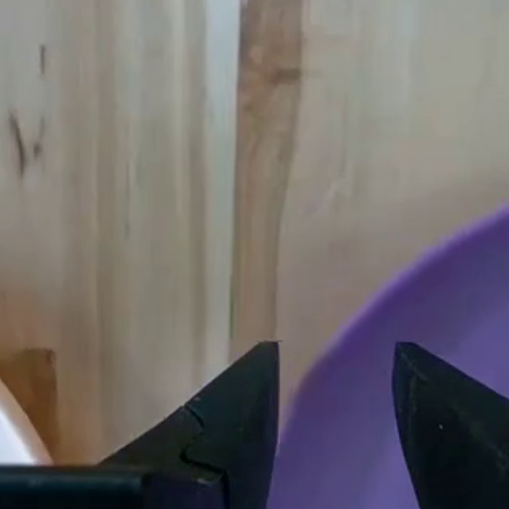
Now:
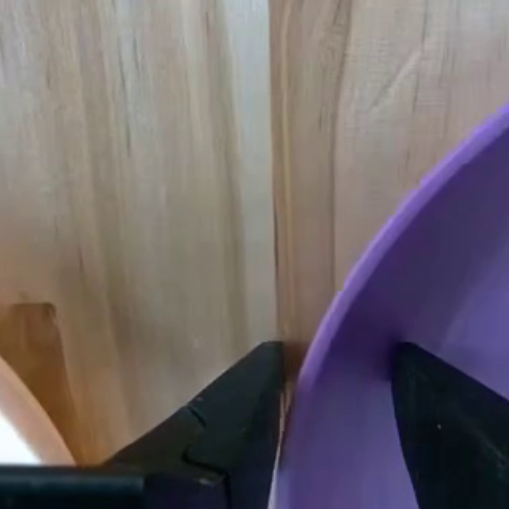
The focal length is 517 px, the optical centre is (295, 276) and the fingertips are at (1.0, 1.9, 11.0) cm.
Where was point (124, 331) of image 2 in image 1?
[108, 373]
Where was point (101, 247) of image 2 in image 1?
[97, 305]
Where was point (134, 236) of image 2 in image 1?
[124, 298]
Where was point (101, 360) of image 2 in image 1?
[86, 397]
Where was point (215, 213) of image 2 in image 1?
[187, 282]
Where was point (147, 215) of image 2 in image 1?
[135, 282]
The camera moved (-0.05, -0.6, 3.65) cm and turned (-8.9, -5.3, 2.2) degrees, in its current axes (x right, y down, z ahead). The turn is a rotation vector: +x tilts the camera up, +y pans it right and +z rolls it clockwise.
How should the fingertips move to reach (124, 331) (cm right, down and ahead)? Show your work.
In image 1: (108, 373)
Lens distortion: small
Corrected for the turn = (108, 373) rotated by (8.9, 5.3, -2.2) degrees = (165, 296)
Parallax in x = 165 - 124 = 41 px
Pixels from centre = 165 - 295 = -130 px
Depth = (focal length * move right - pixels from centre * move ahead) / parallax = (517 * (-0.05) - (-130) * 3.65) / 41 = (-25.85 - (-474.5)) / 41 = 448.65 / 41 = 10.9 cm
Right of the camera = (x - centre x) * depth / focal length = (124 - 295) * 10.9 / 517 = -3.6 cm
Down from the camera = (y - centre y) * depth / focal length = (331 - 276) * 10.9 / 517 = 1.2 cm
Offset = (right, down, depth) - fingertips = (-3.6, 1.2, 10.9) - (1.0, 1.9, 11.0) = (-4.6, -0.7, -0.1) cm
If I closed now, would that point be between the fingertips? maybe
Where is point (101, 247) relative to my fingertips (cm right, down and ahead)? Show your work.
In image 1: (97, 305)
Lens distortion: small
Corrected for the turn = (97, 305) rotated by (8.9, 5.3, -2.2) degrees = (149, 231)
Parallax in x = 149 - 101 = 48 px
Pixels from centre = 149 - 295 = -146 px
Depth = (focal length * move right - pixels from centre * move ahead) / parallax = (517 * (-0.05) - (-146) * 3.65) / 48 = (-25.85 - (-532.9)) / 48 = 507.05 / 48 = 10.6 cm
Right of the camera = (x - centre x) * depth / focal length = (101 - 295) * 10.6 / 517 = -4.0 cm
Down from the camera = (y - centre y) * depth / focal length = (247 - 276) * 10.6 / 517 = -0.6 cm
Offset = (right, down, depth) - fingertips = (-4.0, -0.6, 10.6) - (1.0, 1.9, 11.0) = (-5.0, -2.5, -0.4) cm
If I closed now, would that point be between the fingertips? no
